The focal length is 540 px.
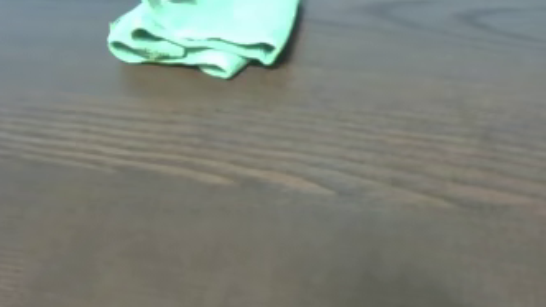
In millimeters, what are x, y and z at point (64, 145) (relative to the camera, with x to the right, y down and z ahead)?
(-136, -4, 374)

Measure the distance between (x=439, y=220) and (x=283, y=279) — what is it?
9.9 centimetres

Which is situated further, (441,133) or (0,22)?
(0,22)

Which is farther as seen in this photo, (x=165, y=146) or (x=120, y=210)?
(x=165, y=146)

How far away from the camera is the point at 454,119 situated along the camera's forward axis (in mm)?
374

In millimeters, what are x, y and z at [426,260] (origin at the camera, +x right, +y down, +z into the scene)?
(84, 58, 280)

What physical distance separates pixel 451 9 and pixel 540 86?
14.2 cm

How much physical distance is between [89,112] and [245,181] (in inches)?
5.40

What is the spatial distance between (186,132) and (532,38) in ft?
1.03

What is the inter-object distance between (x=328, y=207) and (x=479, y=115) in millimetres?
145

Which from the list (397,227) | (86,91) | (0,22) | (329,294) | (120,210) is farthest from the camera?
(0,22)

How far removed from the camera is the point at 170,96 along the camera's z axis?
0.41m

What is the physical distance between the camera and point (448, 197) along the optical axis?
1.034 feet

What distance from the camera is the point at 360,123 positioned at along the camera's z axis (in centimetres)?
37.6

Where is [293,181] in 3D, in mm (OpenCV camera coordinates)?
(14, 18, 335)

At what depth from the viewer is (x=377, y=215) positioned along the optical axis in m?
0.31

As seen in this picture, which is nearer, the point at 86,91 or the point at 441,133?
the point at 441,133

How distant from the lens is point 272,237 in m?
0.30

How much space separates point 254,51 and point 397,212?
186 mm

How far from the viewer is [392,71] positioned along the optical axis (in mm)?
426

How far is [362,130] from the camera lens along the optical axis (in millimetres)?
370

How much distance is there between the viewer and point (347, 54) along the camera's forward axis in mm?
449

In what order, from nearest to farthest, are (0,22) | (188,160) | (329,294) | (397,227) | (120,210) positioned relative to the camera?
(329,294), (397,227), (120,210), (188,160), (0,22)
